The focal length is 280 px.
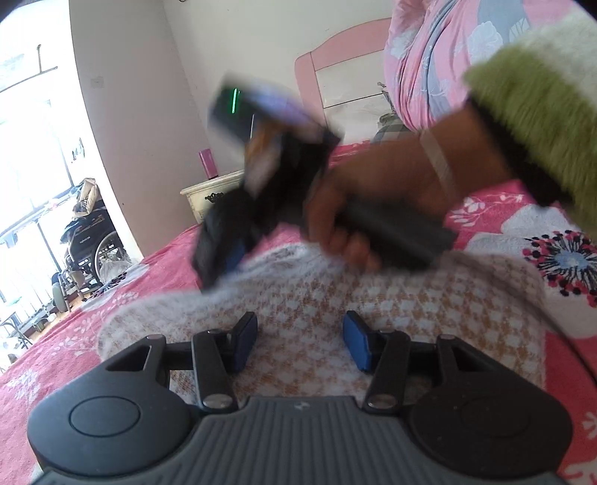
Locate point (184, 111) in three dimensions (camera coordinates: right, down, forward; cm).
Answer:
(-78.1, -98.2, 159.3)

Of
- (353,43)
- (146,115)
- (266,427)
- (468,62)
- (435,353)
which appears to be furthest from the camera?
(146,115)

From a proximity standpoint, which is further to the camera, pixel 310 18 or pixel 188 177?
pixel 188 177

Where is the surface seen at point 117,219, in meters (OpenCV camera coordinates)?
(-1.106, -0.223, 1.423)

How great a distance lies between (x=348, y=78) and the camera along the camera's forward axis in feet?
3.38

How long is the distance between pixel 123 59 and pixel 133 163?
2.494 ft

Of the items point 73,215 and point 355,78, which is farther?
point 73,215

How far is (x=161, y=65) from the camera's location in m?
1.41

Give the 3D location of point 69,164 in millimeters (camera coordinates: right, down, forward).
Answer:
(-2624, -1042, 2233)

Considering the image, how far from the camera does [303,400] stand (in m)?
0.06

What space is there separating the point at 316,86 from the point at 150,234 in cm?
121.5

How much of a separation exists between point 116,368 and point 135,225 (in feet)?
5.31

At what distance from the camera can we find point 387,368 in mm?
75

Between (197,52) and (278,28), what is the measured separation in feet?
2.25

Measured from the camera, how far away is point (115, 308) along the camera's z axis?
0.42m

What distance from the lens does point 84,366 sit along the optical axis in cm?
28.0

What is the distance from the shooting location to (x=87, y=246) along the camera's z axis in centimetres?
156.4

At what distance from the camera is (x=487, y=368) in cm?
7.0

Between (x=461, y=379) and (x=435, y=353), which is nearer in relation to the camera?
(x=461, y=379)

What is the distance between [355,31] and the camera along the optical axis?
912mm

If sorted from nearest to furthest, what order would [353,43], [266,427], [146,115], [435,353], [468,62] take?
[266,427] < [435,353] < [468,62] < [353,43] < [146,115]

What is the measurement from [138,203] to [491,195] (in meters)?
1.64

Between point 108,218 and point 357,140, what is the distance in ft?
5.43
